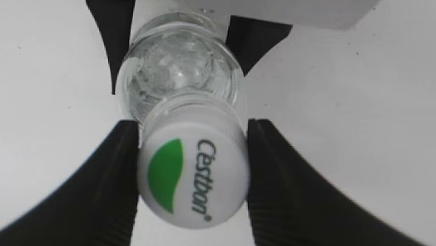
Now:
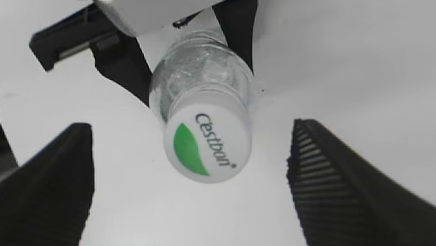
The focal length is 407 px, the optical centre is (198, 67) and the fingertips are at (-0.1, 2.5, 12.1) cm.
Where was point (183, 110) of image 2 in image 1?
[187, 124]
